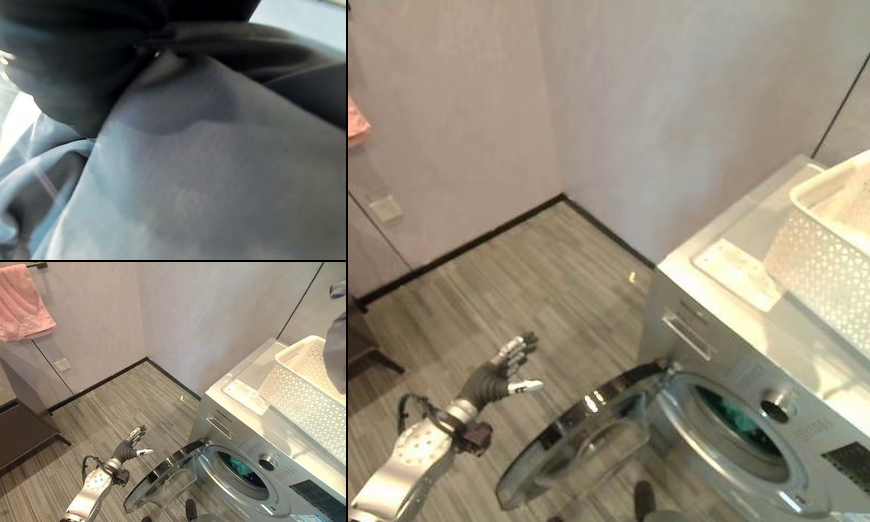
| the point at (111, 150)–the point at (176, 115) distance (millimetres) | 30 |
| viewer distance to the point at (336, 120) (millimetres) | 71 |
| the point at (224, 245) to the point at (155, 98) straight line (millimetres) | 56 |
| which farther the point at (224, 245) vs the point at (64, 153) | point at (64, 153) |
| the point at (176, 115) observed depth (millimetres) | 67 |
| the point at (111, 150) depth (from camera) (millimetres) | 71 |
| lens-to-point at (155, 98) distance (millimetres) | 69 |
